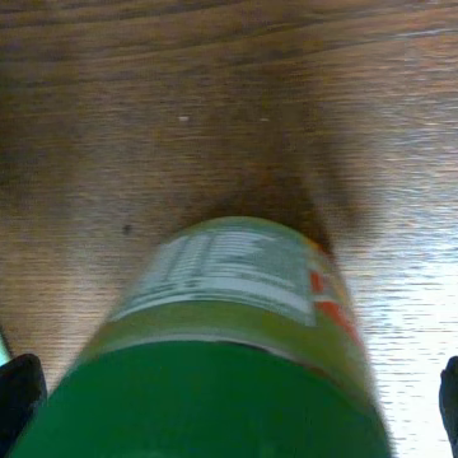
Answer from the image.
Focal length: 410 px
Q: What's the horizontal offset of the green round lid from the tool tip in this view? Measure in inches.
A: 0.4 inches left
